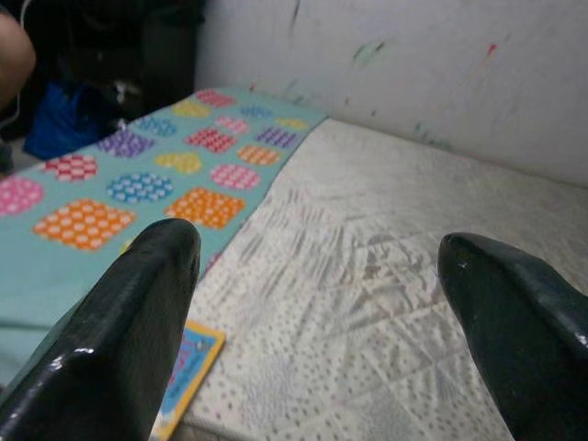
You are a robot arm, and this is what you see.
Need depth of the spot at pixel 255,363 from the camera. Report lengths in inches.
~20.3in.
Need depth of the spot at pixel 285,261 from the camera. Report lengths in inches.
~28.2in.
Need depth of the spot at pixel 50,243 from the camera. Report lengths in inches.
~24.8in.
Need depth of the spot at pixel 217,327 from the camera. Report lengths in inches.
~21.9in.
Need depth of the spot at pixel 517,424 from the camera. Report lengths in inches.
~2.8in.
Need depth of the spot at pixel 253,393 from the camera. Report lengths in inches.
~18.8in.
